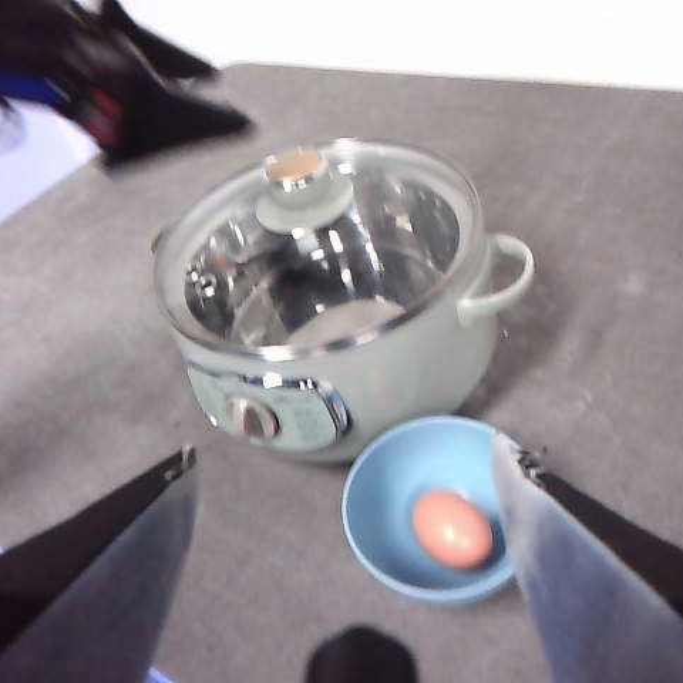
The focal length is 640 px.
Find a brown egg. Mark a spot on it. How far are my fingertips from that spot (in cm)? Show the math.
Where the fingertips would meet: pixel (351, 463), depth ≈ 13.4 cm
Brown egg: pixel (453, 527), depth ≈ 39.1 cm
Forward = object depth - fingertip depth = 39.1 - 13.4 = 25.7 cm
Right of the fingertips ≈ 6.2 cm
Down from the fingertips ≈ 8.8 cm
Total distance = sqrt(forward^2 + right^2 + down^2) = sqrt(25.7^2 + 6.2^2 + 8.8^2) = 27.9 cm
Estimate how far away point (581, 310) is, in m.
0.539
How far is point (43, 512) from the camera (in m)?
0.504
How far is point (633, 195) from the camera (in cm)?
62.4
